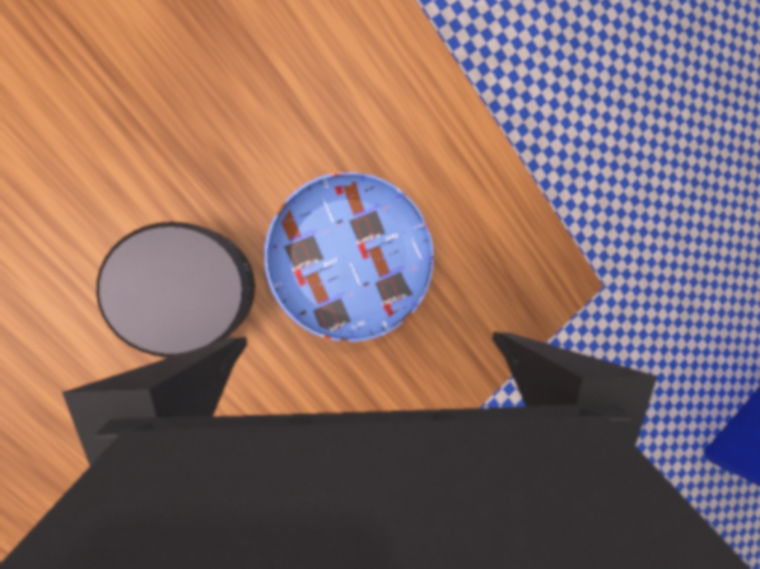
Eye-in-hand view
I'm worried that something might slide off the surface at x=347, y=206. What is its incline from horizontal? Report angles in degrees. 3
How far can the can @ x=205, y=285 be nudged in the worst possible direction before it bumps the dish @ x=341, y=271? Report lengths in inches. 0.4
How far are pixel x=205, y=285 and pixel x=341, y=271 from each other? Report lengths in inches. 3.6
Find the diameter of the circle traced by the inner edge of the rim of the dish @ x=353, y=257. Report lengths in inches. 4.7
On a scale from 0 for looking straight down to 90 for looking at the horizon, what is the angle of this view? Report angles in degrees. 12
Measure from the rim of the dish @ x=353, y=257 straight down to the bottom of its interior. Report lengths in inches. 0.6
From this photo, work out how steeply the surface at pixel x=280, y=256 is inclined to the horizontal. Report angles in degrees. 40
